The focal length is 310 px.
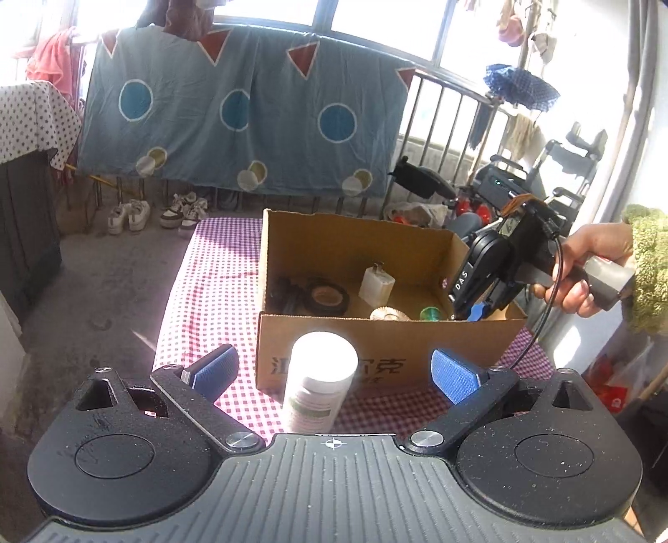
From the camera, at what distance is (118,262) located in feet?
3.571

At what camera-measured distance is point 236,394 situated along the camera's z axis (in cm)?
29.3

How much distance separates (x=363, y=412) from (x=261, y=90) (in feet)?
4.787

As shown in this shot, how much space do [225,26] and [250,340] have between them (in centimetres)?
146.1

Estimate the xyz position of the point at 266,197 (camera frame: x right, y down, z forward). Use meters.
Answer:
(-0.376, -0.432, 1.659)

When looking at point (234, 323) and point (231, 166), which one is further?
point (231, 166)

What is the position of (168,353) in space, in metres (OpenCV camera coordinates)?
(-0.185, 0.086, 0.308)

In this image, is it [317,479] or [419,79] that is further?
[419,79]

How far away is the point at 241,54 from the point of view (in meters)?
1.145

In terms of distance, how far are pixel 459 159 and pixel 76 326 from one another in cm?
212.6

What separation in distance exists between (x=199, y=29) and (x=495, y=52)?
1858 mm

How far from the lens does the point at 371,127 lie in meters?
1.515

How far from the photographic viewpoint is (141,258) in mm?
1152

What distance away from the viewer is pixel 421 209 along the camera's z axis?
1.654 metres

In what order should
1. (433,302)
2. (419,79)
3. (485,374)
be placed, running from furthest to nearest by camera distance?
(419,79)
(433,302)
(485,374)

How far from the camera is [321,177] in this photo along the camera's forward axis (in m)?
1.616

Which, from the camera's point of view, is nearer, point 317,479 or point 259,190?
point 317,479

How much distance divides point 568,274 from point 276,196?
1612 mm

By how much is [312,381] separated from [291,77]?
148.4cm

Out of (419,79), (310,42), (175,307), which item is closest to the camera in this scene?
(175,307)

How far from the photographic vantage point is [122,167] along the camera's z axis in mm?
1266

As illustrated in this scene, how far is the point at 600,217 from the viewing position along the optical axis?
0.849m

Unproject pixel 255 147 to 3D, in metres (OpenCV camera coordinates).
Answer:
(-0.395, -0.640, 1.435)
